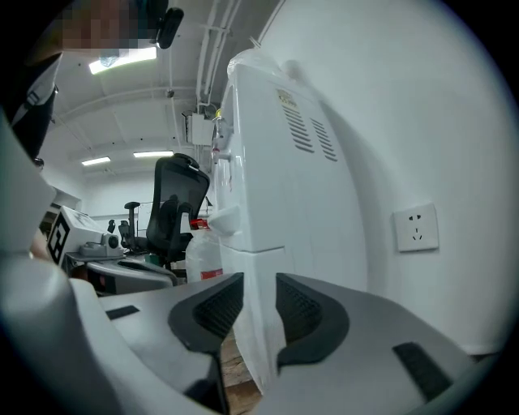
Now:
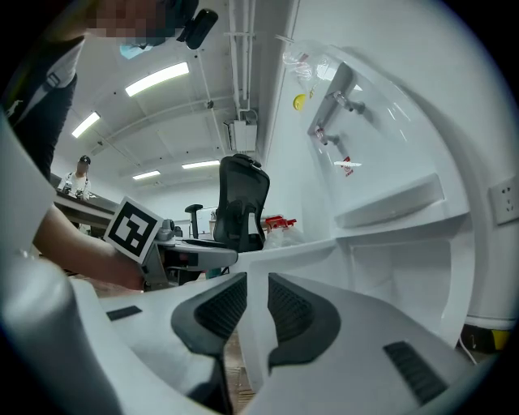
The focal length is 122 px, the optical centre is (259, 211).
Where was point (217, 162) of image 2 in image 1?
[171, 153]
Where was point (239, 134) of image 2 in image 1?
[196, 127]
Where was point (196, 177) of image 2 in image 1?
[148, 166]
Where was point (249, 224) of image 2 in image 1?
[181, 223]
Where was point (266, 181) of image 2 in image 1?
[205, 181]
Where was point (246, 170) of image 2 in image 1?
[183, 170]
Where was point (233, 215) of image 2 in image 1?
[168, 214]
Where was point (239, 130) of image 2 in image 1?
[197, 123]
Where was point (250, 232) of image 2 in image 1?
[181, 231]
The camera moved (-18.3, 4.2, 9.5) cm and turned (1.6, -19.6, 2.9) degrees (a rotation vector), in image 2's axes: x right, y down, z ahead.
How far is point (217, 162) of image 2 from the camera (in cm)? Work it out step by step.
Same point in image 1: (171, 153)
Lens distortion: too large to triangulate
Depth ≈ 335.2 cm
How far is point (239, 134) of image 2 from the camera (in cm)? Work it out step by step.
Same point in image 1: (196, 127)
Lens distortion: too large to triangulate
Depth ≈ 253.3 cm
